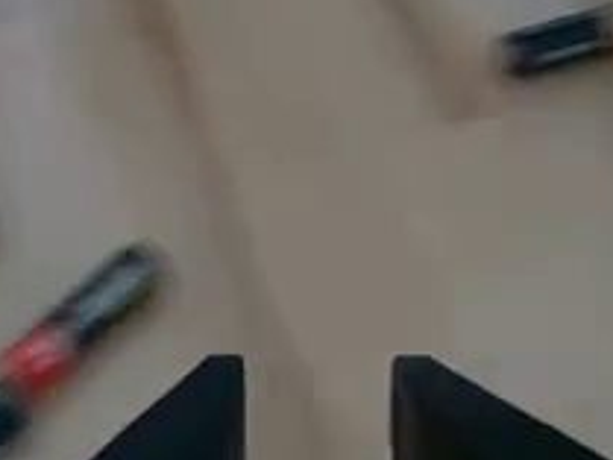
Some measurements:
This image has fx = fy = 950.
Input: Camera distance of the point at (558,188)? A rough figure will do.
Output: Looking through the camera, the point at (558,188) is about 11 in away.
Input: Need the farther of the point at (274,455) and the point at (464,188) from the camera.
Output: Given the point at (274,455) and the point at (464,188), the farther one from the lens is the point at (464,188).
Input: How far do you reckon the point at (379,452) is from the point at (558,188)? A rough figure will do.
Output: The vector from the point at (379,452) to the point at (558,188) has a length of 4 in.
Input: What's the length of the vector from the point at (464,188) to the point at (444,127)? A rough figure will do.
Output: A straight line from the point at (464,188) to the point at (444,127) would be 1 in long.
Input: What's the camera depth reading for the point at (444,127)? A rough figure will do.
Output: The z-distance from the camera to the point at (444,127) is 12 in.
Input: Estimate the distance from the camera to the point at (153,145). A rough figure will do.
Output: The range from the camera to the point at (153,145) is 12 in.
